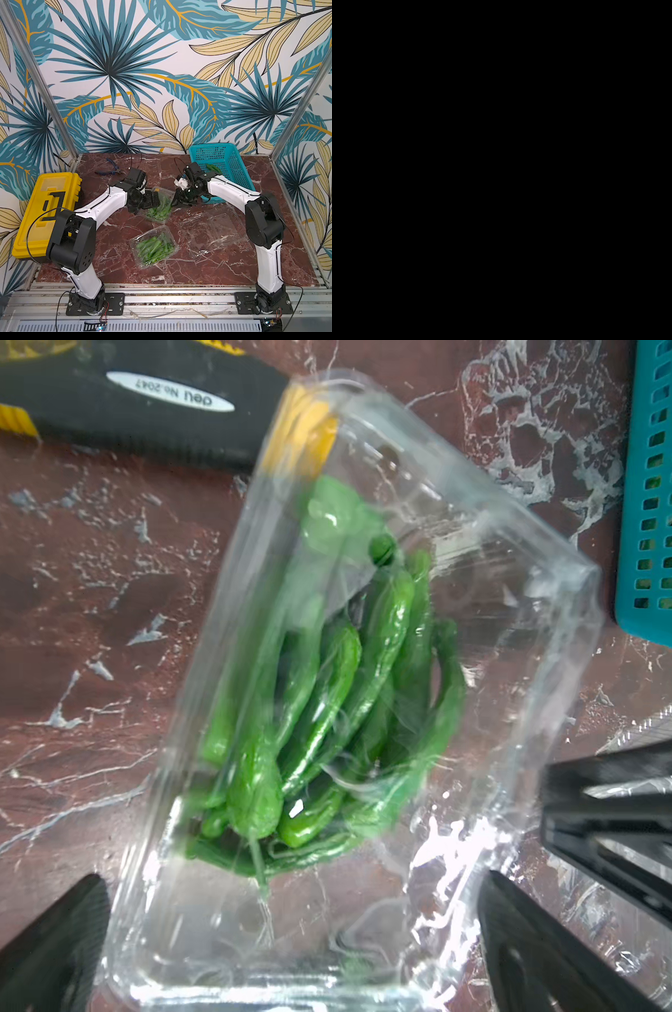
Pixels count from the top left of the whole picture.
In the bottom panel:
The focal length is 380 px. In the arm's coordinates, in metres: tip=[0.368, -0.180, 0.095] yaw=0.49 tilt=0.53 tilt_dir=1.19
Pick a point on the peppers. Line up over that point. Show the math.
Peppers: at (335, 699)
Going straight down, the gripper lands at: (243, 811)
Gap right in the picture ~ 0.032 m
Gap up in the picture ~ 0.036 m
Picture right, in the arm's axes = (cos(yaw), sin(yaw)) = (cos(0.49), sin(0.49)) = (0.882, 0.471)
Picture up, in the arm's axes = (-sin(yaw), cos(yaw)) = (-0.471, 0.882)
Move = gap right * picture right + gap up * picture up = 0.032 * (0.882, 0.471) + 0.036 * (-0.471, 0.882) = (0.011, 0.047) m
Goal = tip + move = (0.368, -0.180) + (0.011, 0.047) = (0.379, -0.133) m
Length of the move = sqrt(0.011**2 + 0.047**2) = 0.048 m
Lined up before moving (within 0.02 m)? 0.048 >= 0.02, so no
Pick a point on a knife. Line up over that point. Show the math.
Knife: at (103, 403)
Going straight down, the gripper lands at: (243, 811)
Gap right in the picture ~ -0.037 m
Gap up in the picture ~ 0.123 m
Picture right, in the arm's axes = (cos(yaw), sin(yaw)) = (cos(0.49), sin(0.49)) = (0.882, 0.471)
Picture up, in the arm's axes = (-sin(yaw), cos(yaw)) = (-0.471, 0.882)
Move = gap right * picture right + gap up * picture up = -0.037 * (0.882, 0.471) + 0.123 * (-0.471, 0.882) = (-0.091, 0.091) m
Goal = tip + move = (0.368, -0.180) + (-0.091, 0.091) = (0.277, -0.089) m
Length of the move = sqrt((-0.091)**2 + 0.091**2) = 0.129 m
Lined up before moving (within 0.02 m)? 0.129 >= 0.02, so no
